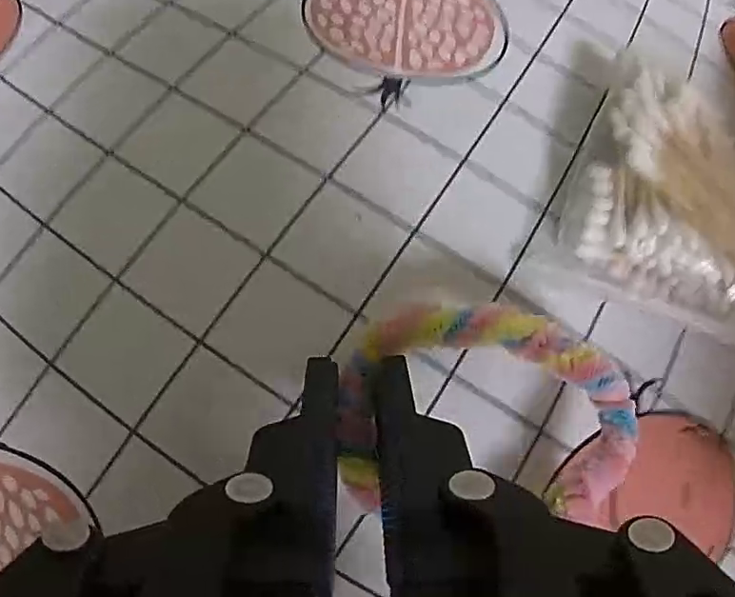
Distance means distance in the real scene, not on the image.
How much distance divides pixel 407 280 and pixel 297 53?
8.5 cm

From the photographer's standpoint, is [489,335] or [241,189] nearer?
[489,335]

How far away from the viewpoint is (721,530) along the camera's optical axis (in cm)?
14.6

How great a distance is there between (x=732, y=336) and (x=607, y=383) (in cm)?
7.3

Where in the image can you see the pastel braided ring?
(504, 333)

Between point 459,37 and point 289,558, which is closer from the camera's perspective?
point 289,558

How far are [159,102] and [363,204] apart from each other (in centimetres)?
7.2

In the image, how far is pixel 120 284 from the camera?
148 millimetres

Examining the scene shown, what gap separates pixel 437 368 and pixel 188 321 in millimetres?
66

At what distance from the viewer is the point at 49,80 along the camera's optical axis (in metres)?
0.16

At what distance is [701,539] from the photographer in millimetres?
145

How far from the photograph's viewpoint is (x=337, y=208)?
0.16 metres

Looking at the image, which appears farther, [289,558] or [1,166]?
[1,166]

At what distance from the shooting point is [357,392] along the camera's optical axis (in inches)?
4.68

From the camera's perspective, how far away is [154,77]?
0.554ft

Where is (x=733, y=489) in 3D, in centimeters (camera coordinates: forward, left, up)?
(15.0, -11.4, -6.3)

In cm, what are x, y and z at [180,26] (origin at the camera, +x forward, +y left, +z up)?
(17.7, 6.4, 9.2)

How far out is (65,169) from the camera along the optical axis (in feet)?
0.51
